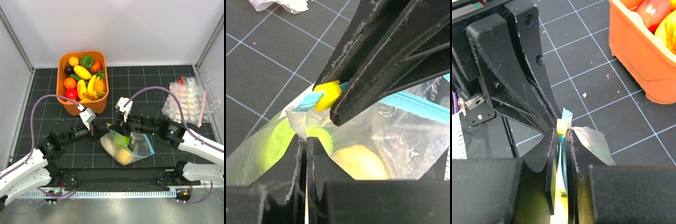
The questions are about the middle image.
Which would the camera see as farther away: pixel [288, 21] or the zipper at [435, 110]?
pixel [288, 21]
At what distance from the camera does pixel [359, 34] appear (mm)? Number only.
110
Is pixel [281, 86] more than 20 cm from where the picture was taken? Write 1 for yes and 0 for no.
1
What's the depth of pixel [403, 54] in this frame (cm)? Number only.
10.5
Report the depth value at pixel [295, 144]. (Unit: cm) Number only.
12.3
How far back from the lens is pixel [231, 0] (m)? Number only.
0.491
